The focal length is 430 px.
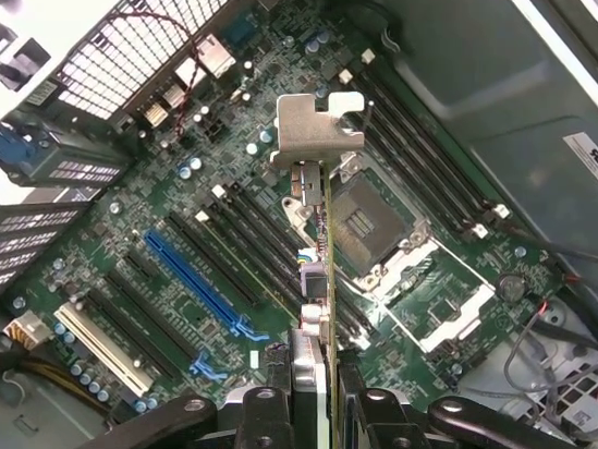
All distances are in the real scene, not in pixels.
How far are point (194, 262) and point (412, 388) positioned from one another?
191 mm

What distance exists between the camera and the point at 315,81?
12.04 inches

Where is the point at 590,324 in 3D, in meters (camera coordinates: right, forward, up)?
(0.238, 0.351, -0.081)

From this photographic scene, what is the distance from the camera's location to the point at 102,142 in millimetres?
263

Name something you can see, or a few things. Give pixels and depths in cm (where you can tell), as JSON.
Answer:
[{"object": "motherboard", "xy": [256, 132], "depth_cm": 30.6}, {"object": "gpu", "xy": [314, 278]}, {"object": "bare processor socket", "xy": [369, 214], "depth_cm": 31.3}]

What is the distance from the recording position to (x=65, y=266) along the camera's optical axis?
0.999 ft

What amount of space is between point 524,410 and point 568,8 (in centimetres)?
29.9

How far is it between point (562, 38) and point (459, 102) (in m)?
0.116

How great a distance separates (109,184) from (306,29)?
0.578 feet

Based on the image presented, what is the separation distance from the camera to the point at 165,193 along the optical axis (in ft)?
1.001

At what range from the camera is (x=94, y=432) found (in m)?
0.293

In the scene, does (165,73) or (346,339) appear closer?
(165,73)

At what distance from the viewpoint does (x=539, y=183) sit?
10.64 inches

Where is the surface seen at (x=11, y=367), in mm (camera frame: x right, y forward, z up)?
(-177, 253, -88)

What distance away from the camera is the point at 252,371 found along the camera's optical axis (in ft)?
1.042

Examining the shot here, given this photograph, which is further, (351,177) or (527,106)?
(351,177)

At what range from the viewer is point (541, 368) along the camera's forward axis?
0.349 m

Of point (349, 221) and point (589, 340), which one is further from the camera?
point (589, 340)
